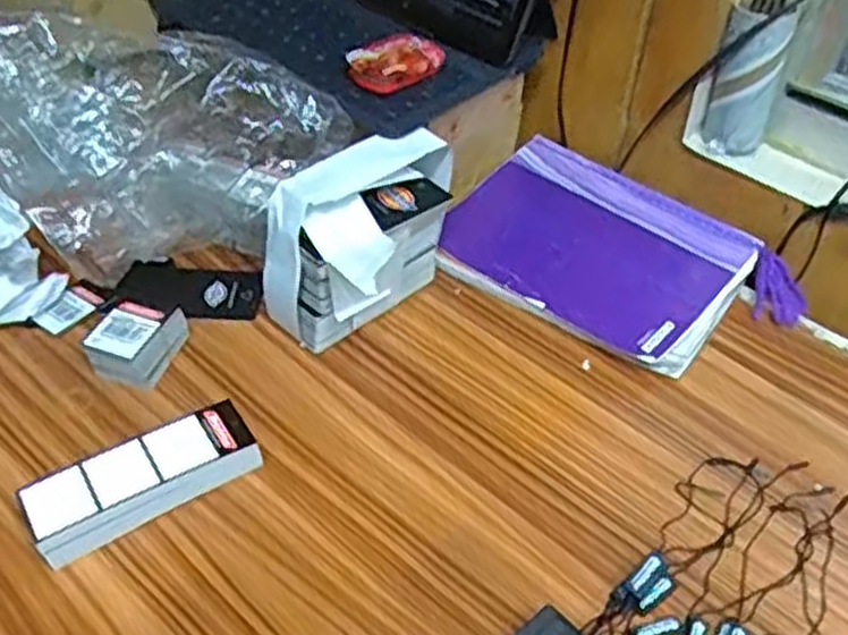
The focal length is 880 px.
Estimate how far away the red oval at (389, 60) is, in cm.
60.9
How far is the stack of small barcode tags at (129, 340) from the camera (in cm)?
54.6
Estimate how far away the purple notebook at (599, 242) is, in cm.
63.5
